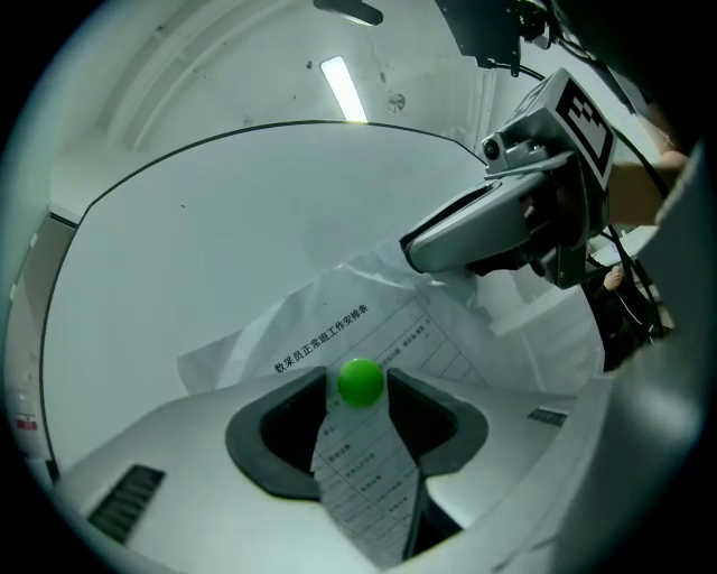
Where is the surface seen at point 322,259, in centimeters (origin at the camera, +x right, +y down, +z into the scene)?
(-3.1, -2.3, 14.0)

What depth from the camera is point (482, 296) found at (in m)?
0.155

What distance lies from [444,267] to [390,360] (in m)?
0.075

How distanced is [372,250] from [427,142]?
0.437m

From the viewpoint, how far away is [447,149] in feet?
1.203

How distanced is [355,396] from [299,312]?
0.068 m

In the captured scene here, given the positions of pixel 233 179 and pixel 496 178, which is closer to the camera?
pixel 496 178

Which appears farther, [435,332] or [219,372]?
[435,332]

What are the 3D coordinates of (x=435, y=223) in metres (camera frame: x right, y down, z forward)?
(0.061, -0.050, 0.124)

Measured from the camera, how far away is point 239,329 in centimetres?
10.3

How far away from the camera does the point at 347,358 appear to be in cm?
11.0

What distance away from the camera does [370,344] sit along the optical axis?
0.382 feet

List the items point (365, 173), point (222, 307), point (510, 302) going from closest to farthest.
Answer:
point (222, 307), point (510, 302), point (365, 173)

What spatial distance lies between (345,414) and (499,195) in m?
0.162

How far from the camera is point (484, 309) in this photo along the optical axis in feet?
0.486

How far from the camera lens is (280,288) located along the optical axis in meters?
0.123

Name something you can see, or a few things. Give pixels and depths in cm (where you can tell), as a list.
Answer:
- long ceiling lamp (344,88)
- green magnet (361,380): 9.7 cm
- paper (430,346): 12.2 cm

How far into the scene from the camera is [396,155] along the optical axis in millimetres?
267
